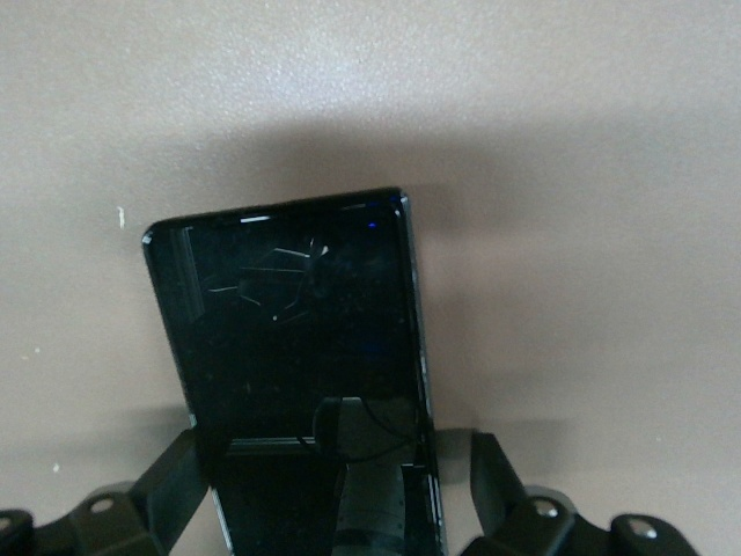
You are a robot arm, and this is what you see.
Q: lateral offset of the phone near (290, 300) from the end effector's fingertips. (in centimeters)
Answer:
left: 1.1
